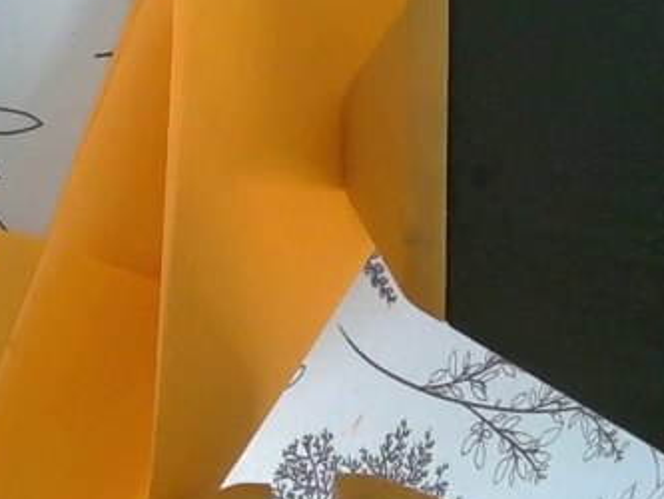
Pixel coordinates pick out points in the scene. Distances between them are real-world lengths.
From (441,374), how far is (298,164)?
2.05 inches

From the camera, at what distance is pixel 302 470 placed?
0.421ft

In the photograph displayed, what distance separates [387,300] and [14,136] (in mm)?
66

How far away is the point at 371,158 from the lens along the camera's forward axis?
0.101 meters

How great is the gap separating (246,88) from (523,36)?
0.147 feet

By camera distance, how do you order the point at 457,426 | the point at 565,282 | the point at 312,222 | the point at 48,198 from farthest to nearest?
the point at 457,426, the point at 312,222, the point at 48,198, the point at 565,282

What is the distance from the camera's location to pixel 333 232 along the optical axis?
122 millimetres

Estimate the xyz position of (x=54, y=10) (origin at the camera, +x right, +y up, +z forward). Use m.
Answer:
(-0.034, 0.030, 0.095)

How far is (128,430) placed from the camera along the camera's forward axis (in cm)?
10.8

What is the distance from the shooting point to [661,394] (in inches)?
2.83

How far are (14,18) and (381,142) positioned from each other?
4.7cm

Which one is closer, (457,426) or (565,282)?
(565,282)

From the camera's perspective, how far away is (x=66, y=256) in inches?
3.93

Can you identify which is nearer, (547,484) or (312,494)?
(312,494)

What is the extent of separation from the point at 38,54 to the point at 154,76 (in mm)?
15

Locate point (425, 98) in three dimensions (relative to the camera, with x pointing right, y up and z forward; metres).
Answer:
(0.010, 0.016, 0.084)

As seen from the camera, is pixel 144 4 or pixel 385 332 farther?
pixel 385 332

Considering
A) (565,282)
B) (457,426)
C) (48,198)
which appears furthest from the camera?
(457,426)

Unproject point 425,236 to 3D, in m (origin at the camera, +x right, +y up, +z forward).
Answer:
(0.010, 0.001, 0.087)

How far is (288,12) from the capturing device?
0.110 metres

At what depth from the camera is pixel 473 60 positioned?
78mm

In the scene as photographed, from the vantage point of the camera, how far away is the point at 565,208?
0.245ft
